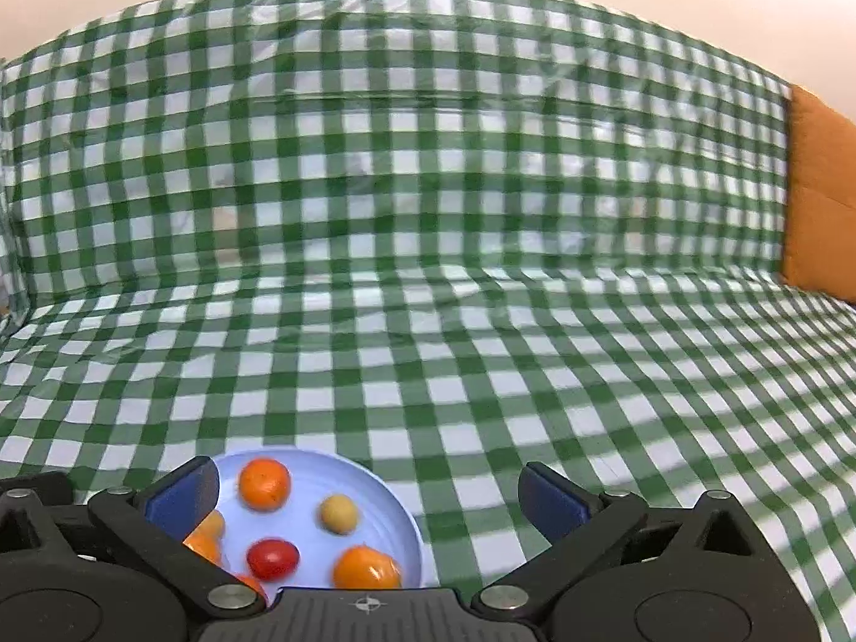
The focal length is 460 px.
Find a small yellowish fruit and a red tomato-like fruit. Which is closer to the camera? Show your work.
Small yellowish fruit: pixel (339, 515), depth ≈ 29.7 cm
Red tomato-like fruit: pixel (273, 558), depth ≈ 26.1 cm
Compare the depths: 26.1 < 29.7
Closer: red tomato-like fruit
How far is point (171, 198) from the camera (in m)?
0.561
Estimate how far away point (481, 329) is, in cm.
50.9
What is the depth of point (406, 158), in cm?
57.4
